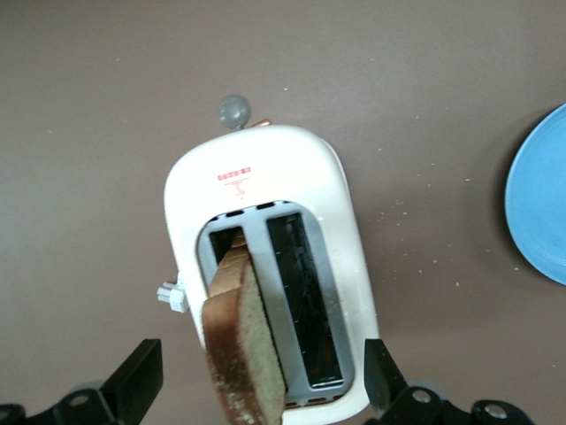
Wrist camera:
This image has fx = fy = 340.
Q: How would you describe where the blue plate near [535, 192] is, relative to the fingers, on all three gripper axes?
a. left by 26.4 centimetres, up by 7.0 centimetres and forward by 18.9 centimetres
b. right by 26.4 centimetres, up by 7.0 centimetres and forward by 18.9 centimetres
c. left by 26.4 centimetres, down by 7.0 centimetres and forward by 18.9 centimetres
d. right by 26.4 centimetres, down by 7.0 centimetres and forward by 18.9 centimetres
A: b. right by 26.4 centimetres, up by 7.0 centimetres and forward by 18.9 centimetres
